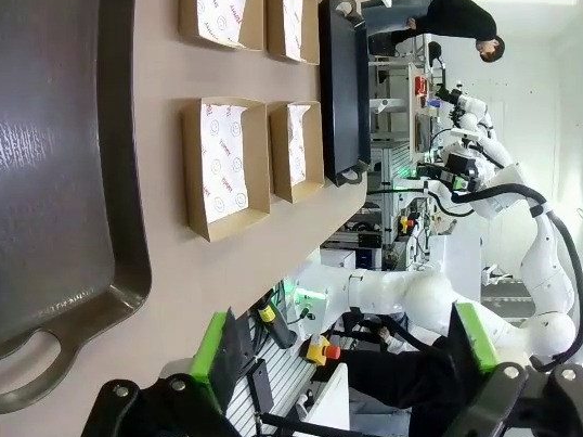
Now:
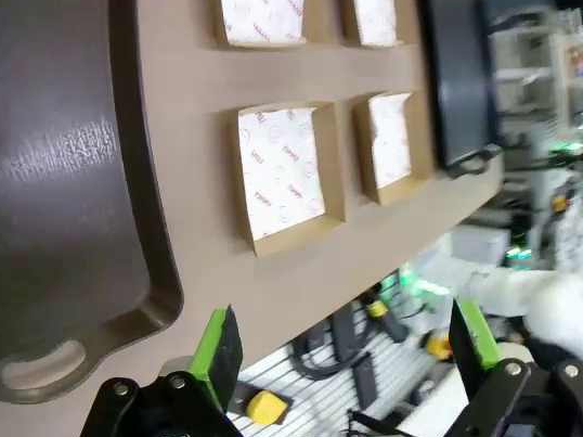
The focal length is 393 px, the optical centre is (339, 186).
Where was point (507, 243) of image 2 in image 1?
[354, 263]
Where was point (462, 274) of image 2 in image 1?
[337, 279]
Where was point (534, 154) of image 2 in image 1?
[383, 178]
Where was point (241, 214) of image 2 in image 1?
[188, 200]
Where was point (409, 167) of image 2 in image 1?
[304, 173]
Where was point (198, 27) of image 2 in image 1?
[168, 16]
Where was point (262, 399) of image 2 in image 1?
hidden
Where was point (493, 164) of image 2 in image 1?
[364, 177]
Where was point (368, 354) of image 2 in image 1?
[262, 360]
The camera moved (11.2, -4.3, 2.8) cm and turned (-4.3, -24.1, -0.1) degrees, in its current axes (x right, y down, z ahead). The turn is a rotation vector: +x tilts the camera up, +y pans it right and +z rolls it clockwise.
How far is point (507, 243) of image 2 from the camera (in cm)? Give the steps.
Same point in image 1: (354, 263)
Lens distortion: too large to triangulate
Estimated depth ≈ 236.3 cm
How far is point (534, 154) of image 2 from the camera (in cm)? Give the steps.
Same point in image 1: (383, 178)
Lens distortion: too large to triangulate
Estimated depth ≈ 216.9 cm
